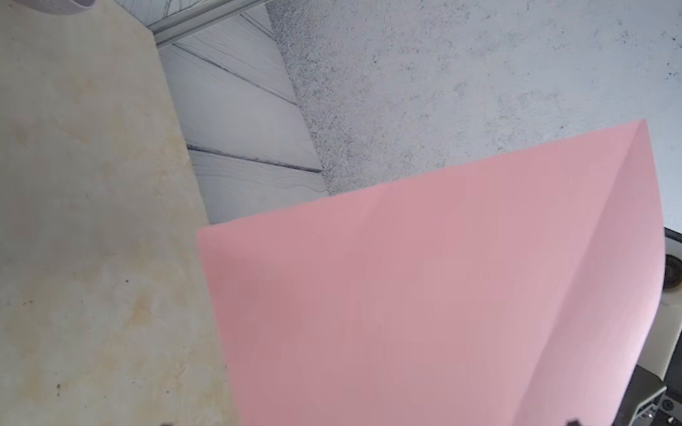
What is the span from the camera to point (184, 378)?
550 mm

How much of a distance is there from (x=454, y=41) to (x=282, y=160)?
0.376 meters

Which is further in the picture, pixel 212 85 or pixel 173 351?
pixel 212 85

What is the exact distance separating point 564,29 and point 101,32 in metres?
0.755

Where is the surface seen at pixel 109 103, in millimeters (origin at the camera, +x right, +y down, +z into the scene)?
(-302, -134, 575)

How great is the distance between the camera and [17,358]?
345mm

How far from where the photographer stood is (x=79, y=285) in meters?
0.428

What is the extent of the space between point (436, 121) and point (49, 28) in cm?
58.1

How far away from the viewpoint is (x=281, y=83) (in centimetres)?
79.8

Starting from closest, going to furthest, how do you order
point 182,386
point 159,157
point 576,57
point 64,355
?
point 64,355
point 182,386
point 159,157
point 576,57

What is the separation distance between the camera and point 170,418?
1.644ft

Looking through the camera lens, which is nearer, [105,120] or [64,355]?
[64,355]

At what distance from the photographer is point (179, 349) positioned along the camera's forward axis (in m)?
0.557

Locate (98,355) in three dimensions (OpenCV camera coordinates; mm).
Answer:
(-228, 126, 426)

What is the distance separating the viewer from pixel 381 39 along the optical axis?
79.1 cm

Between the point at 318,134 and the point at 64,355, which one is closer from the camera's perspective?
the point at 64,355

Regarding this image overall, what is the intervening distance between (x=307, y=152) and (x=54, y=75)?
40.5 centimetres

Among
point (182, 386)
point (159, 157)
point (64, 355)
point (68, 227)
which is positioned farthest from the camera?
point (159, 157)

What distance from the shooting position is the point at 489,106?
767 mm

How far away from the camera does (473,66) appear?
0.771m

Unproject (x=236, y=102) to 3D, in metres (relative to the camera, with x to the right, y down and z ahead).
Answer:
(-0.189, -0.190, 0.800)

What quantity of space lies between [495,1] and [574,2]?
5.43 inches

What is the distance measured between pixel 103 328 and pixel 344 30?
0.604 metres
